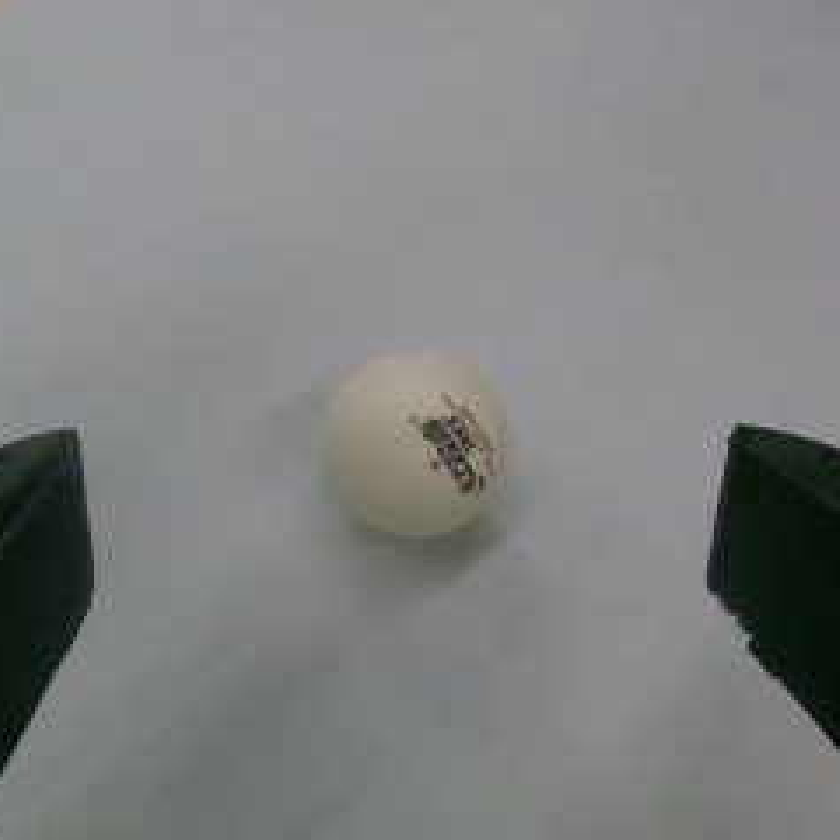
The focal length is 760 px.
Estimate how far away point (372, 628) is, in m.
0.160
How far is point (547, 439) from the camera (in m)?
0.194
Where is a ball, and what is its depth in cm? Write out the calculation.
Pixel: (418, 442)
Opposite edges: (418, 351), (418, 537)
Span in the image = 537 − 351 = 186 px
Actual span ≈ 3.8 cm
Distance from the camera = focal length × actual span / span in the image = 760 × 3.8 / 186 = 15.5 cm
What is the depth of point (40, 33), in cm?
28.1
